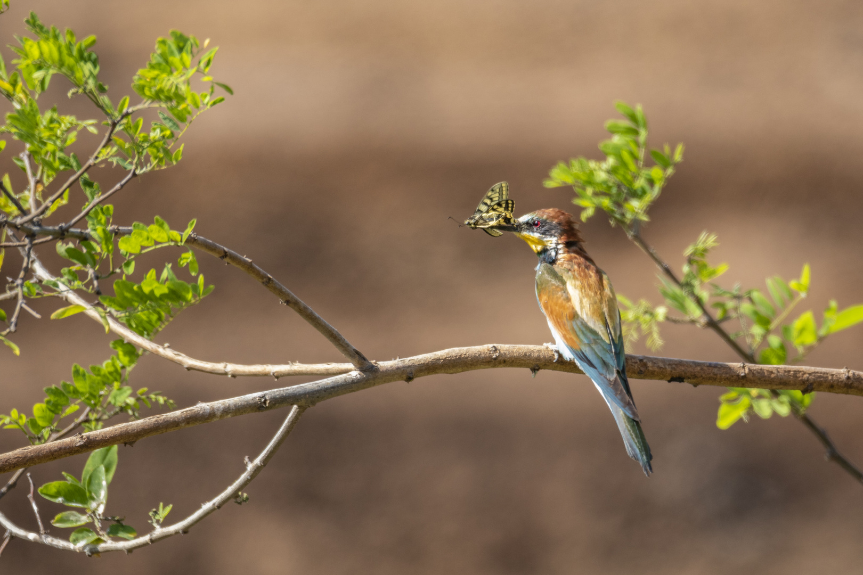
Q: Is the breadth of the bird perched on branch smaller than 3.9 cm? True or false?
A: false
